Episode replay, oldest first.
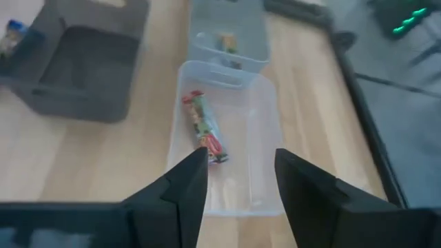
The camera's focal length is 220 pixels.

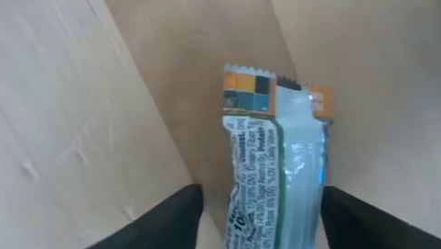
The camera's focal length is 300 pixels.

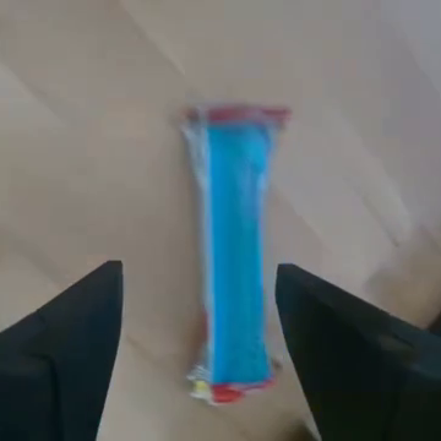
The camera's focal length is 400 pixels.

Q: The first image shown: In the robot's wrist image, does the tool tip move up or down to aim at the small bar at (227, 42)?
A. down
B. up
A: B
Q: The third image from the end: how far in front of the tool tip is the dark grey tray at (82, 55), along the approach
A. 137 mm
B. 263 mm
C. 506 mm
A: B
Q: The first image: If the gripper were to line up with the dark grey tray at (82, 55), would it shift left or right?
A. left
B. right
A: A
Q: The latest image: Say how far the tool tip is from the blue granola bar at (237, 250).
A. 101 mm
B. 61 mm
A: B
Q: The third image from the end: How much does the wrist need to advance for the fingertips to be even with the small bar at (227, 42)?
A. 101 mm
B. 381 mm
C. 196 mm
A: B
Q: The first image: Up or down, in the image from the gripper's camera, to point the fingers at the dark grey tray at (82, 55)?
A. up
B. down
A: A
